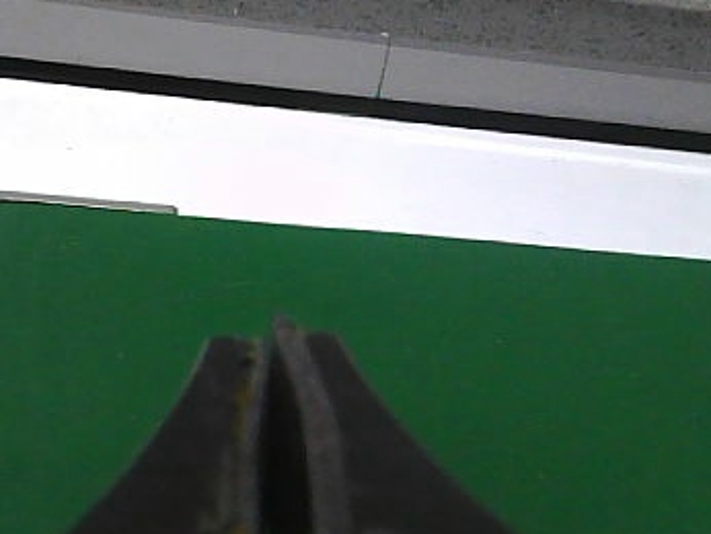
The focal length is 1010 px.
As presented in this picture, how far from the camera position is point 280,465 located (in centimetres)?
11.3

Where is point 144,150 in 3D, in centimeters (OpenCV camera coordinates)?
(-11.4, -6.3, 53.6)

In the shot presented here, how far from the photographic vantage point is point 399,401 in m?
0.35

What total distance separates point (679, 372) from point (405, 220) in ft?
0.61

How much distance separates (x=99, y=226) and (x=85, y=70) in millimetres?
223

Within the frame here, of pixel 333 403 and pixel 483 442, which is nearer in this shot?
pixel 333 403

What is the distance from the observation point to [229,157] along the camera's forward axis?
21.42 inches

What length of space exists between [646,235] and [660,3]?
0.12m

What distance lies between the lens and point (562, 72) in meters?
0.58

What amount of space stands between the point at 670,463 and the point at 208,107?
332 mm

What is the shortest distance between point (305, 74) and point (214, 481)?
515 mm

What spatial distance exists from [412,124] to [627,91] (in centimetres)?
12.5

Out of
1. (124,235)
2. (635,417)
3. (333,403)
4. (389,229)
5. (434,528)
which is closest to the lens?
(434,528)

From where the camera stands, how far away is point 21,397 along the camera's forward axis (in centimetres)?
32.1

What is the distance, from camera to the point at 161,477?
8.4cm

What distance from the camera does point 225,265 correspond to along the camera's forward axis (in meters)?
0.38

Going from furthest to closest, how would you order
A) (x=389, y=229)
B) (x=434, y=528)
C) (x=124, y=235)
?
(x=389, y=229) → (x=124, y=235) → (x=434, y=528)

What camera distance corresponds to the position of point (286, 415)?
110 millimetres

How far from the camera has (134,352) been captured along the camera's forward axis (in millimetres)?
342

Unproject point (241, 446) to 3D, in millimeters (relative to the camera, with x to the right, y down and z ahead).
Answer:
(-10, 16, 91)

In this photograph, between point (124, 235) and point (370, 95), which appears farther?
point (370, 95)

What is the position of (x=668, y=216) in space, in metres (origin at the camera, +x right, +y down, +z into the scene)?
(0.170, -0.028, 0.569)

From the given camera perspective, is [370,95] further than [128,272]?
Yes
